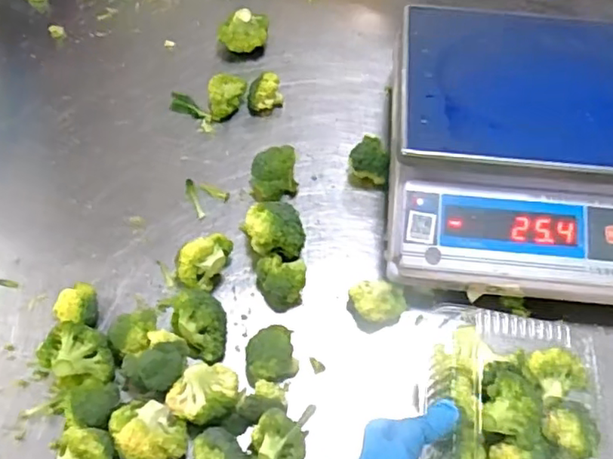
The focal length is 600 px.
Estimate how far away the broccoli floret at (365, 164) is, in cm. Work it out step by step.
Edge pixels: (368, 134), (368, 188)
Real span: about 5.8 cm
Apparent span = 188 - 134 = 54 px
Depth = focal length * real span / apparent span = 600 * 5.8 / 54 = 64.4 cm
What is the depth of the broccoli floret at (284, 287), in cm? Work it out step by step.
Edge pixels: (279, 255), (279, 312)
Real span: about 5.3 cm
Apparent span = 312 - 255 = 57 px
Depth = focal length * real span / apparent span = 600 * 5.3 / 57 = 55.8 cm
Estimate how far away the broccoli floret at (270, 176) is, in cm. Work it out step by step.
Edge pixels: (274, 146), (273, 201)
Real span: about 5.8 cm
Apparent span = sqrt((274 - 273)^2 + (201 - 146)^2) = 55 px
Depth = focal length * real span / apparent span = 600 * 5.8 / 55 = 63.3 cm
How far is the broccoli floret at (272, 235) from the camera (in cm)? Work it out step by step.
Edge pixels: (240, 228), (303, 228)
Real span: about 6.1 cm
Apparent span = 303 - 240 = 63 px
Depth = focal length * real span / apparent span = 600 * 6.1 / 63 = 58.1 cm
